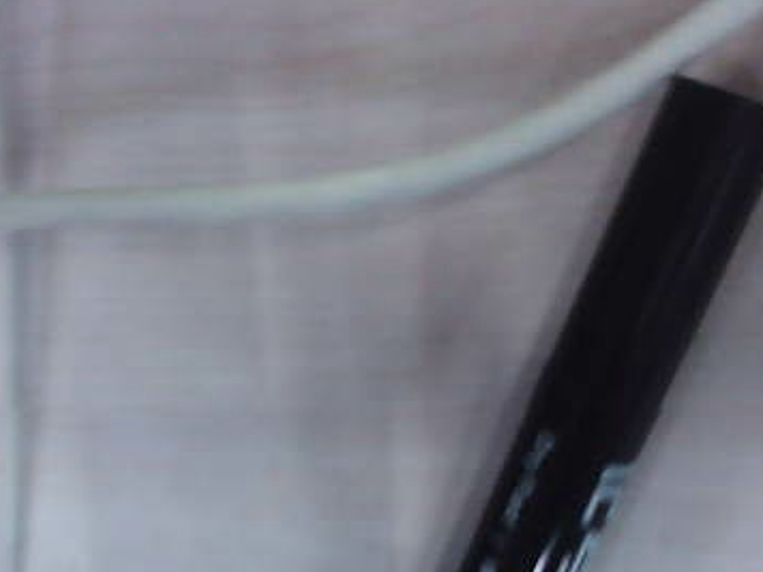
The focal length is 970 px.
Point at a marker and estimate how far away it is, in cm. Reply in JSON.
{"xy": [710, 151], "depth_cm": 11.0}
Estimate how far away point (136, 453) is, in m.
0.172
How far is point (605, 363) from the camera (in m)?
0.119
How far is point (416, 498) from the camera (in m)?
0.150
